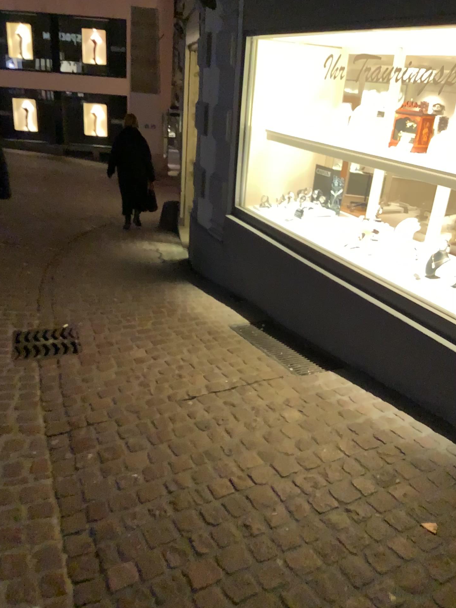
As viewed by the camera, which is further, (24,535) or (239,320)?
(239,320)

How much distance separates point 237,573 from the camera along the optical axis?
1541 mm

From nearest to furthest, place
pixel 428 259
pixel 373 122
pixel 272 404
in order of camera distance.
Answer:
pixel 272 404, pixel 428 259, pixel 373 122

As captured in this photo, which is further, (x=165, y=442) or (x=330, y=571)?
(x=165, y=442)

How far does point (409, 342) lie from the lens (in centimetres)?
251

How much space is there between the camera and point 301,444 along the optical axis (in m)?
2.16

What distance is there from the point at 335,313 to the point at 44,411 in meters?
1.68

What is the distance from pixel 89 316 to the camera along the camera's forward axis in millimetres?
3642

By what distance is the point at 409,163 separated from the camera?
9.08ft

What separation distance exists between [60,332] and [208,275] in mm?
1675

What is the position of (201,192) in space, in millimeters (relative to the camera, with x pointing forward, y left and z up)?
(4733, 245, 1039)

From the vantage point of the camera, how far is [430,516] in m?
1.76

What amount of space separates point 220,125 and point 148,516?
328 cm

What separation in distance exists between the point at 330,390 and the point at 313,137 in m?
1.86

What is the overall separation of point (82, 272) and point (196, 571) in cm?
345

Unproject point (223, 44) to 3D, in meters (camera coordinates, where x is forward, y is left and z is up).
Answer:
(3.97, 0.04, 2.03)

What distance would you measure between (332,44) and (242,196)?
129 centimetres

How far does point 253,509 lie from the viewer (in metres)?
1.79

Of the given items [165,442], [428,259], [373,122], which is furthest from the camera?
[373,122]

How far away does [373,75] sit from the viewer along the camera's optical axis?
2663 millimetres

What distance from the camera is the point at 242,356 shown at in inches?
120

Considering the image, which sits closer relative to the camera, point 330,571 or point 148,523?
point 330,571

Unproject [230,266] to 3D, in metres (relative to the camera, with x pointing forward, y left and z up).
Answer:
(4.24, -0.02, 0.32)
